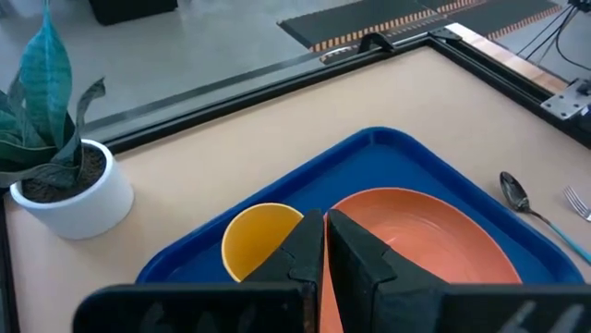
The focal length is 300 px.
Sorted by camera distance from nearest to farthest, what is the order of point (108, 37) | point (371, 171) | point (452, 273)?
point (452, 273), point (371, 171), point (108, 37)

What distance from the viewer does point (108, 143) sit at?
1.582 feet

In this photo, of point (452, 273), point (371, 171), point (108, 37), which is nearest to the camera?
point (452, 273)

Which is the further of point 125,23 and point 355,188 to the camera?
point 125,23

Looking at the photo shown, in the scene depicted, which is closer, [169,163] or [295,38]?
[169,163]

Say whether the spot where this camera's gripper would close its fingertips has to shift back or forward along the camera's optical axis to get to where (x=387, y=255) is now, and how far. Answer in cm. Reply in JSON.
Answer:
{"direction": "back", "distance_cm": 3.9}

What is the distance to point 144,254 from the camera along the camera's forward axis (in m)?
0.40

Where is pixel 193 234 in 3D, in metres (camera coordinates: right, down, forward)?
(-0.137, 0.084, 0.392)

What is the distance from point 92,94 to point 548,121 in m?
0.79

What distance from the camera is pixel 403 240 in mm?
414

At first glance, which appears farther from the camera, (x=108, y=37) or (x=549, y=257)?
(x=108, y=37)

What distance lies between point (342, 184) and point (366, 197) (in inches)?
2.61

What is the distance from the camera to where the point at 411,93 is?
65.2 cm

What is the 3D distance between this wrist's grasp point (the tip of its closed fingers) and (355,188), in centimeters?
37.7

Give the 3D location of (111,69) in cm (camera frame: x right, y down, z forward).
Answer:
(-111.7, -59.8, 177.3)

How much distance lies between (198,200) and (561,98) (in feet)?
2.38

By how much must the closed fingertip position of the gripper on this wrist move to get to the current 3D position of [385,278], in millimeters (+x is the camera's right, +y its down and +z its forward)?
(7, 3, -50)

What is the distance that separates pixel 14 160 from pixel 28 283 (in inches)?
6.73

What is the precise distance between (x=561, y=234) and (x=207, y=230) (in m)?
0.51

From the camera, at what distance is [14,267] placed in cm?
37.5

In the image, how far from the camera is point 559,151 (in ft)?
1.92

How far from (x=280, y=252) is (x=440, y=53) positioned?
2.837 ft

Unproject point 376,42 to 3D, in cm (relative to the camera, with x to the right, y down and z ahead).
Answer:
(19.7, -32.2, 75.1)

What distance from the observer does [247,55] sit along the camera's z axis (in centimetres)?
202.6

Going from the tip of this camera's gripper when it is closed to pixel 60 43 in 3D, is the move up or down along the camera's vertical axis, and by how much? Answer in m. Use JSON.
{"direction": "up", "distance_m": 0.151}

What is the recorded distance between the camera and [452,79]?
0.71 meters

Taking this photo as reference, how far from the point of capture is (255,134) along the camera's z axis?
538 mm
